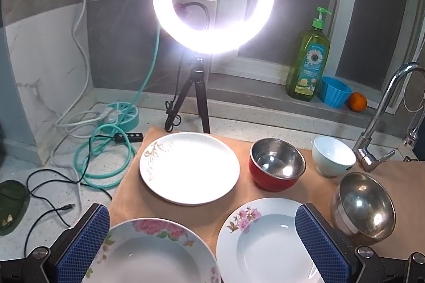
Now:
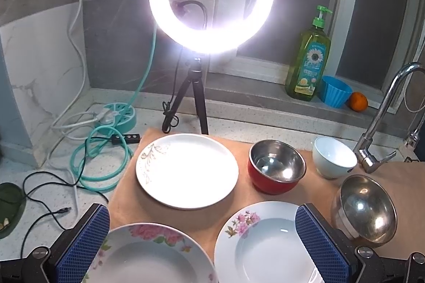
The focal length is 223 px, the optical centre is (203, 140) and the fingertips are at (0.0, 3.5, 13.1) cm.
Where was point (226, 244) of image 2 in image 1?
[228, 238]
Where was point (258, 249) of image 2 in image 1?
[260, 244]
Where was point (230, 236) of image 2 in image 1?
[232, 231]
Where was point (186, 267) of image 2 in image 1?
[189, 261]
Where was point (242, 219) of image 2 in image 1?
[243, 215]
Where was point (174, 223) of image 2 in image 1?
[177, 218]
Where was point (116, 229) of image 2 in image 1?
[120, 224]
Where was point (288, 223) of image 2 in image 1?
[289, 219]
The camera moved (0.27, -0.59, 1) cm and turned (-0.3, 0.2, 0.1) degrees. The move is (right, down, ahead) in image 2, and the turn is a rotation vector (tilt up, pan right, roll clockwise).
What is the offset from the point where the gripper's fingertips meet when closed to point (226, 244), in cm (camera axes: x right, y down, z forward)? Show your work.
Match in image 1: (228, 238)
Lens distortion: too large to triangulate
Depth ≈ 28.7 cm
Right of the camera ≈ 3.2 cm
Down from the camera ≈ 14.6 cm
From the fingertips = (right, down, depth) − fingertips = (3.2, 14.6, 28.7) − (0.0, 3.5, 13.1) = (3.2, 11.1, 15.6) cm
Is that point where the fingertips would close? no
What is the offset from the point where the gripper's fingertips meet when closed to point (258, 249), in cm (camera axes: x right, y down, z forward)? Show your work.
Match in image 1: (260, 244)
Lens distortion: too large to triangulate
Depth ≈ 30.2 cm
Right of the camera ≈ 8.4 cm
Down from the camera ≈ 16.7 cm
From the fingertips = (right, down, depth) − fingertips = (8.4, 16.7, 30.2) − (0.0, 3.5, 13.1) = (8.4, 13.2, 17.1) cm
Is that point where the fingertips would close? no
